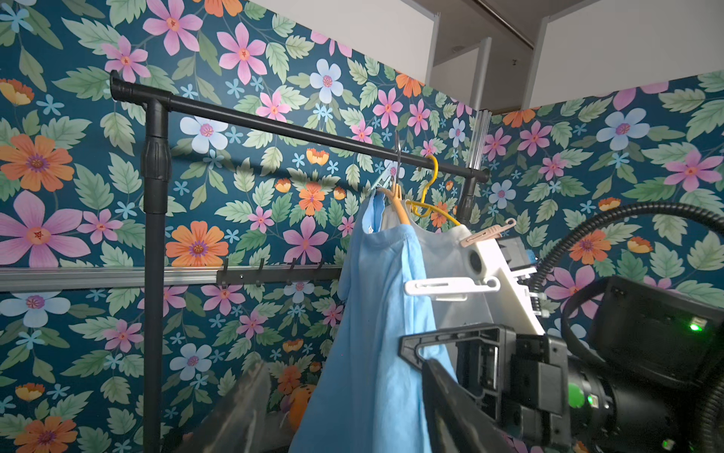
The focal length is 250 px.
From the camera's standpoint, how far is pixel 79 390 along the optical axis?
0.507 m

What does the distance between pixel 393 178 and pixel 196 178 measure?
49.9 centimetres

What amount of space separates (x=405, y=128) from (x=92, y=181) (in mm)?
714

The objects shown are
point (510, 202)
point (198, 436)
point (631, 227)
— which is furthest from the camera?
point (510, 202)

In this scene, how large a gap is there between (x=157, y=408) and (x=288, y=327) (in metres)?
0.349

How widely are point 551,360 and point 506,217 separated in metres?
0.741

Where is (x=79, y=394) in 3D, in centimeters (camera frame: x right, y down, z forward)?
(-54.5, 31.4, 50.9)

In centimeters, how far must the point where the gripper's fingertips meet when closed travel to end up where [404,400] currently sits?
13.4

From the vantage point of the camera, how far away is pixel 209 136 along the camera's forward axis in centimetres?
52.1

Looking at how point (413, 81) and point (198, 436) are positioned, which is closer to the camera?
point (198, 436)

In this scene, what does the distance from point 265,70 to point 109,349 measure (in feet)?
2.074

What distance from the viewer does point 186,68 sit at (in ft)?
1.579

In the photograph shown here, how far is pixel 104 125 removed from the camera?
44.7cm

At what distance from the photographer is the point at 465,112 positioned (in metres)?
0.839

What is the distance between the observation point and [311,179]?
63.9 cm

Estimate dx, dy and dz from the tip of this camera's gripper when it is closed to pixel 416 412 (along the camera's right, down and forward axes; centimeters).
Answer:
(5.2, 8.2, 10.0)

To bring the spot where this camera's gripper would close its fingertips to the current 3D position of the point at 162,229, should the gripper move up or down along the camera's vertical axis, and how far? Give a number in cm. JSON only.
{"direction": "up", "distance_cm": 4.9}

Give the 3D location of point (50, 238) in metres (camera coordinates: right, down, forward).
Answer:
(-0.527, 0.015, 0.444)

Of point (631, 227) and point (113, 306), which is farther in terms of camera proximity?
point (631, 227)

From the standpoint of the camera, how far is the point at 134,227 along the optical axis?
1.627 ft

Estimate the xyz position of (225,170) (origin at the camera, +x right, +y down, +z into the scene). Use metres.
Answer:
(-0.268, -0.118, 0.547)

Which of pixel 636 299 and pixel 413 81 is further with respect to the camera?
pixel 413 81

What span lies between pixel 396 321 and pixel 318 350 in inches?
24.32

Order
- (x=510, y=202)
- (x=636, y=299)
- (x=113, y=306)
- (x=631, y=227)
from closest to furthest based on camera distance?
(x=636, y=299), (x=113, y=306), (x=631, y=227), (x=510, y=202)

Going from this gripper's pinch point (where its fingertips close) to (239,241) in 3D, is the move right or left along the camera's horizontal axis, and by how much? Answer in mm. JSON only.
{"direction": "left", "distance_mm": 257}

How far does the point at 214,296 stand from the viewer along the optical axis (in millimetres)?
594

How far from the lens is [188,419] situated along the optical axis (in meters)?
0.621
